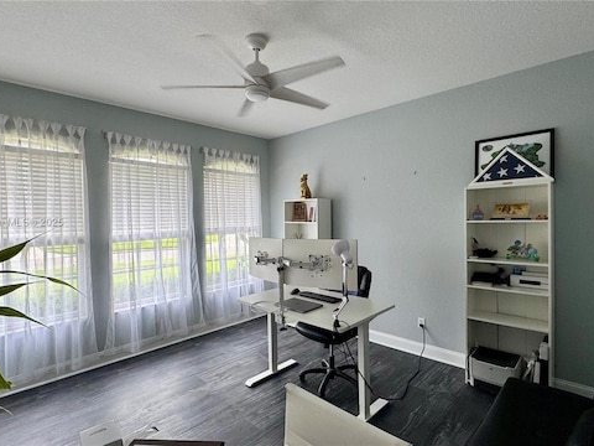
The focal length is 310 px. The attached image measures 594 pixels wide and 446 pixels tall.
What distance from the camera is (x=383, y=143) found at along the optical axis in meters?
3.38

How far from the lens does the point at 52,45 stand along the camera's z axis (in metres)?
2.08

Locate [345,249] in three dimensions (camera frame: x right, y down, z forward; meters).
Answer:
(0.32, 0.17, 2.04)

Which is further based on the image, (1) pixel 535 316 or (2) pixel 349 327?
(1) pixel 535 316

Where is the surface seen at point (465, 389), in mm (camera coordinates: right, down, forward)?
(1350, 1328, 2469)

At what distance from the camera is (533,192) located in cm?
246

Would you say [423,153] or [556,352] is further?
[423,153]

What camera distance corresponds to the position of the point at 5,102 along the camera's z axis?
2.60 metres

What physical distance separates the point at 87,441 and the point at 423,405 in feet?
6.99

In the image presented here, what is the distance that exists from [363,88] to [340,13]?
44.0 inches

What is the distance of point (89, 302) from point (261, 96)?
2.51 metres

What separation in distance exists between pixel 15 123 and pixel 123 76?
0.97 metres

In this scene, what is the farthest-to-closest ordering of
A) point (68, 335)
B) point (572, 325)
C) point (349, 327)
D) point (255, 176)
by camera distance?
point (255, 176) > point (68, 335) > point (572, 325) > point (349, 327)

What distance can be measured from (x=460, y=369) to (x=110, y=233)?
11.6ft

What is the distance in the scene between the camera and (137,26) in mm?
1901

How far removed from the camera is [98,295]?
3.05 meters

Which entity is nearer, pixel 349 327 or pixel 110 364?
pixel 349 327

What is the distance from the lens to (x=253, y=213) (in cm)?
439

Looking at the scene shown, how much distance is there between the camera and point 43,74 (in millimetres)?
2514

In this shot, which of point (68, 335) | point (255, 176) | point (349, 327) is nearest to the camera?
point (349, 327)

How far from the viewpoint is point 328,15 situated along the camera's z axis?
1811mm

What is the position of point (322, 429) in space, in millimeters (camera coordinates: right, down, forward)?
(85, 681, 1028)

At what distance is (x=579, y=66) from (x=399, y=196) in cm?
166
